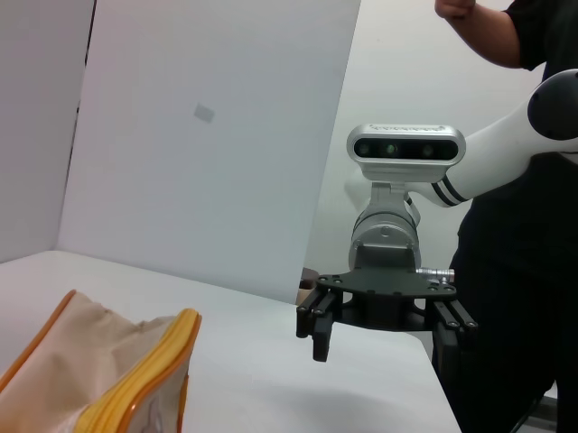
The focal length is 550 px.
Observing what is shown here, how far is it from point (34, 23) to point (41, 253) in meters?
0.337

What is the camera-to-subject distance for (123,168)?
0.879m

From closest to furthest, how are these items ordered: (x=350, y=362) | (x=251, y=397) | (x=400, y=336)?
(x=251, y=397) → (x=350, y=362) → (x=400, y=336)

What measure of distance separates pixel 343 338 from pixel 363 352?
0.145 ft

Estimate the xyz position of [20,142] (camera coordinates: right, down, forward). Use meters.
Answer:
(-0.354, -0.104, 0.749)

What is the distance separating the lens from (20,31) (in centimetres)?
70.1

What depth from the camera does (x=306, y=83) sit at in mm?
848

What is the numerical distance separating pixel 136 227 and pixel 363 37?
179.1 cm

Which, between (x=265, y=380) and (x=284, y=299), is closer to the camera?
(x=265, y=380)

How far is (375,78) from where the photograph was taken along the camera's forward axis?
93.95 inches

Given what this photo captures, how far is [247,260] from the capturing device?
878 millimetres

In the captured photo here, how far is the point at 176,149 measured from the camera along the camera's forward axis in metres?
0.870

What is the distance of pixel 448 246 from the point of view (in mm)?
2657

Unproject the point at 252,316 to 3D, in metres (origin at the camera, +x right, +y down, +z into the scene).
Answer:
(-0.042, 0.134, 0.757)

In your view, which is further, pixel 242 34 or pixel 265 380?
pixel 242 34

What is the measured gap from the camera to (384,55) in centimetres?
237.4

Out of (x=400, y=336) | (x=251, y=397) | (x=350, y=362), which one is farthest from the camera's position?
(x=400, y=336)

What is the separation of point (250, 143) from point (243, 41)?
15.5 centimetres

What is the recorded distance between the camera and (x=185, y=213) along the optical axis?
87.8 centimetres

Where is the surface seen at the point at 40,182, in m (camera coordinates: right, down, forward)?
(-0.356, -0.054, 0.815)

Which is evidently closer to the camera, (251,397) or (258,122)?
(251,397)

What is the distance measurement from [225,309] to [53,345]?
511 mm

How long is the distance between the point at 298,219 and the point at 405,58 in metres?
1.722
